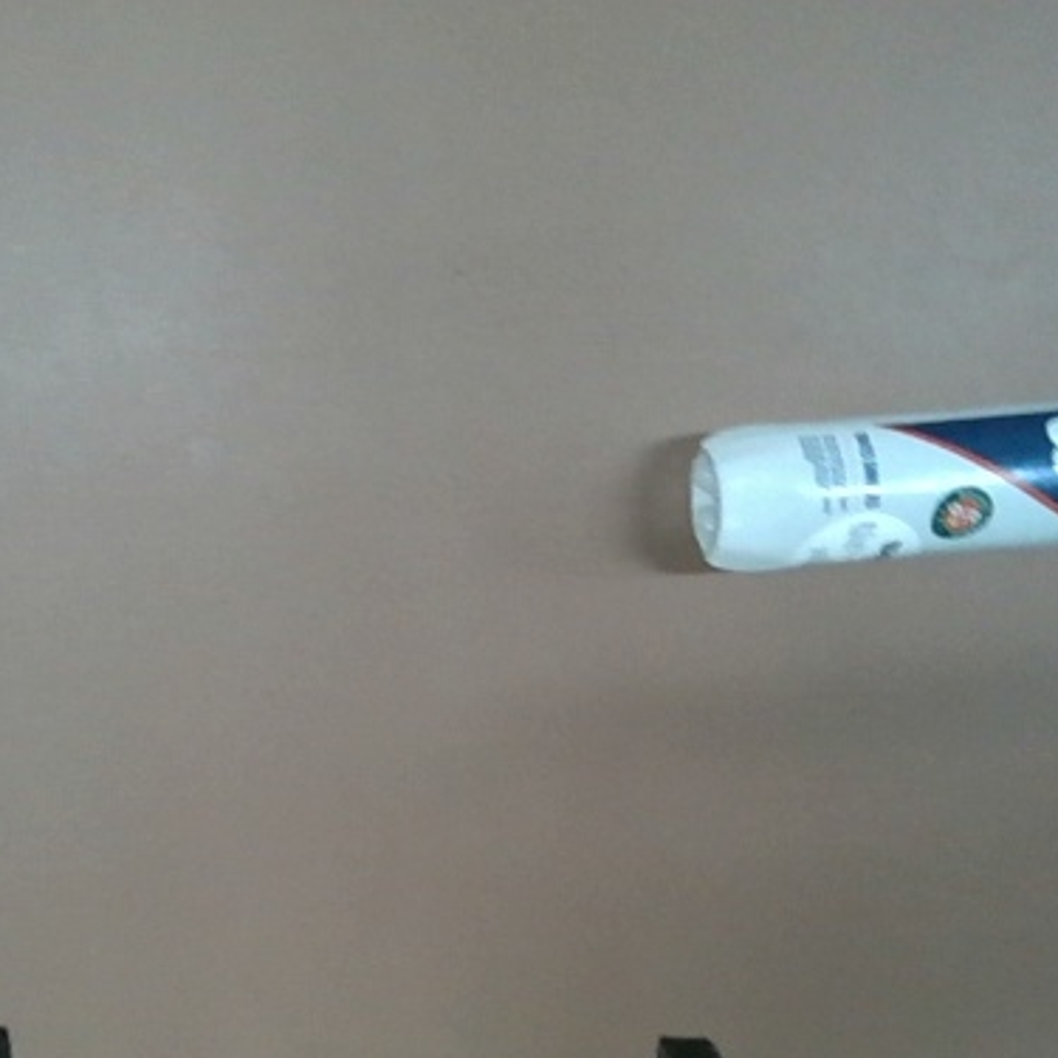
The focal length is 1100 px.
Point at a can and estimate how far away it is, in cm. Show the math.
Position in the image: (1056, 475)
Edges: (919, 415), (930, 550)
Span in the image = √((930 − 919)² + (550 − 415)²) = 135 px
Actual span ≈ 6.8 cm
Distance from the camera = focal length × actual span / span in the image = 1100 × 6.8 / 135 = 55.4 cm
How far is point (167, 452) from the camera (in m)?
0.603
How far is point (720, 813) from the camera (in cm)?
65.3
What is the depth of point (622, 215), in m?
0.572
